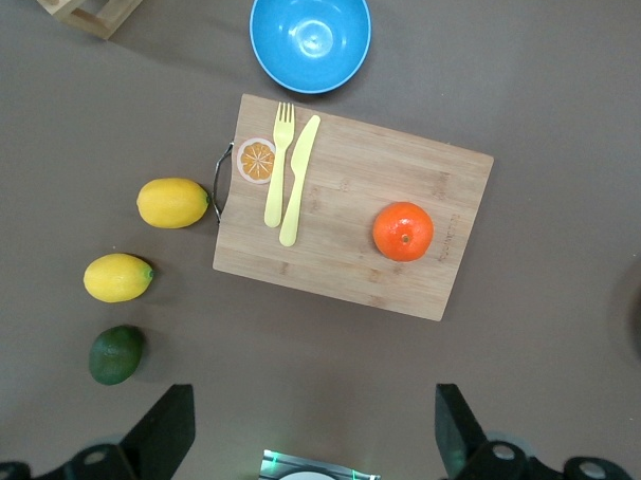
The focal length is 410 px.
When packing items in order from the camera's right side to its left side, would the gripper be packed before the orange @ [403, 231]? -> no
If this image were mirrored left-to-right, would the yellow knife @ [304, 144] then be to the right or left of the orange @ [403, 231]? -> right
